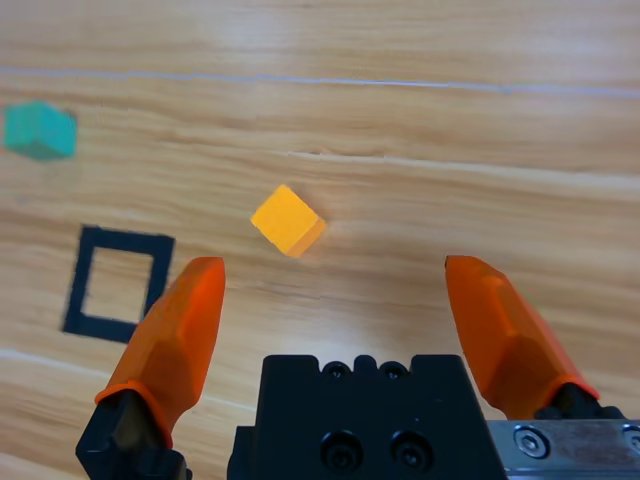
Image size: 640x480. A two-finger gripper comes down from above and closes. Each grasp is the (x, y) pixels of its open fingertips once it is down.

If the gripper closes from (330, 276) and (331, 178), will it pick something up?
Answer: No

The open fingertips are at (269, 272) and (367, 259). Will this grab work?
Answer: No

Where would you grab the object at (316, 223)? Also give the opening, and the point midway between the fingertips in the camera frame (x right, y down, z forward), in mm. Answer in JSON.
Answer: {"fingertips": [[276, 272], [314, 182]], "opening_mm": 80, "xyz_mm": [-20, -17, 322]}

